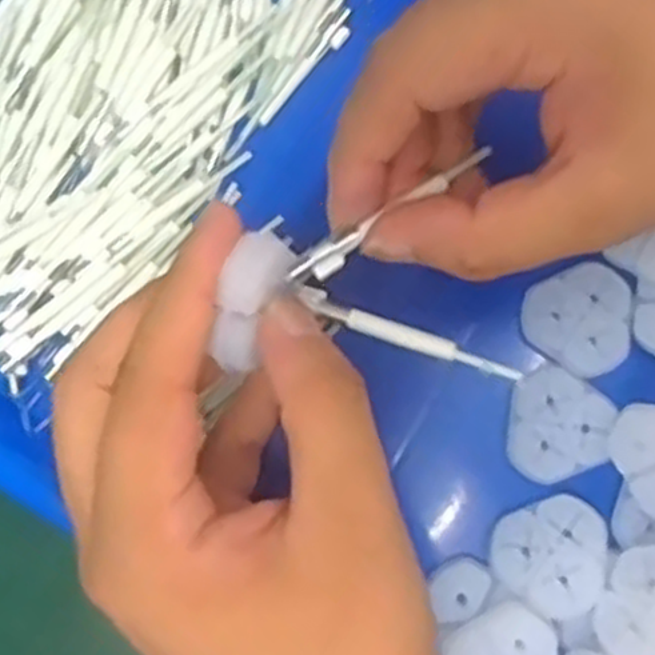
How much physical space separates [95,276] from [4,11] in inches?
3.73

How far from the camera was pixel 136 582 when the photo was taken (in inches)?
8.96

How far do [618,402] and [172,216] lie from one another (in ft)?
0.531

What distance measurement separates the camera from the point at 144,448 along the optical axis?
226 millimetres

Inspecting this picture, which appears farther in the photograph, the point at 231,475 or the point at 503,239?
the point at 231,475

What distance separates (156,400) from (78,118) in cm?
14.1

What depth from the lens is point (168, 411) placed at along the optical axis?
22.9cm

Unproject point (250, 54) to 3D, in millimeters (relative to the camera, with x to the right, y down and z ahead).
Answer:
(-27, -96, 333)

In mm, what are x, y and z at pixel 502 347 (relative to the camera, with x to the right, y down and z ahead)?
(59, 7, 321)

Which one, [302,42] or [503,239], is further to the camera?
[302,42]

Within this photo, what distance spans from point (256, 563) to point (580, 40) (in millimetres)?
142

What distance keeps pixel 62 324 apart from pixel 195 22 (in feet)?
0.370

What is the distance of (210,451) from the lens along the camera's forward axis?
28.3cm

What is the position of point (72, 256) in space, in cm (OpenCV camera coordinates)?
(-8.4, -2.4, 32.4)

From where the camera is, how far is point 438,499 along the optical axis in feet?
1.335

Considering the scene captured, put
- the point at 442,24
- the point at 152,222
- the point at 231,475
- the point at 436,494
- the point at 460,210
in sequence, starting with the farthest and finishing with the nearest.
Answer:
the point at 436,494 → the point at 152,222 → the point at 231,475 → the point at 460,210 → the point at 442,24

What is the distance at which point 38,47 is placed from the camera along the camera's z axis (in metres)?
0.323

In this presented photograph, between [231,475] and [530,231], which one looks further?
[231,475]

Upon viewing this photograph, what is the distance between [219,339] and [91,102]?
0.126 meters

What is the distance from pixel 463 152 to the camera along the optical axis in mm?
273

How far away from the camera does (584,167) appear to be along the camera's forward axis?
0.771 feet

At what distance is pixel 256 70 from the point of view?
33.5 cm

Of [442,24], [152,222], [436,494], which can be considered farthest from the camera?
[436,494]
